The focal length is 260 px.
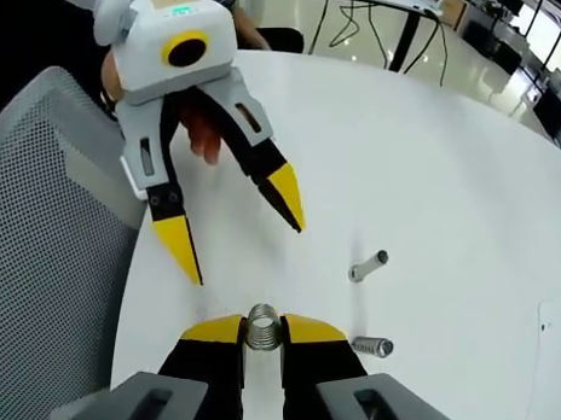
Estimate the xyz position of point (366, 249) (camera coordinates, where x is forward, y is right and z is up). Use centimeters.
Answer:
(25.1, 8.9, -4.0)

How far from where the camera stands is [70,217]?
0.177m

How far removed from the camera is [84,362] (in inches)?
6.58

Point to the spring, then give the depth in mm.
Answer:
(262, 328), 113 mm

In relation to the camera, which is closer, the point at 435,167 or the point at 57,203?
the point at 57,203

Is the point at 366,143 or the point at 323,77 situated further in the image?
the point at 323,77

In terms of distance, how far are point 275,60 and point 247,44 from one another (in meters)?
0.492

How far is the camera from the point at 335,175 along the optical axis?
0.952 ft

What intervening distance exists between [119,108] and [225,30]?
0.085 m

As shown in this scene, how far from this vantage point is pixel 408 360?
200 millimetres

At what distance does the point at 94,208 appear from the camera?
0.673 ft

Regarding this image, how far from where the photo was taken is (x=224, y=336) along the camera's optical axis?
0.293ft

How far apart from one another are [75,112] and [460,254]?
0.442m

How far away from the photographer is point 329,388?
5.5 centimetres

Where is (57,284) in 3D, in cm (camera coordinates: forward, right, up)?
(15.6, -19.5, -6.8)

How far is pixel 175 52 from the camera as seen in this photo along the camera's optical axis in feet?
0.357

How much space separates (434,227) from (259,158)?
230 mm

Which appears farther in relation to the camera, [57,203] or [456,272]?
[456,272]
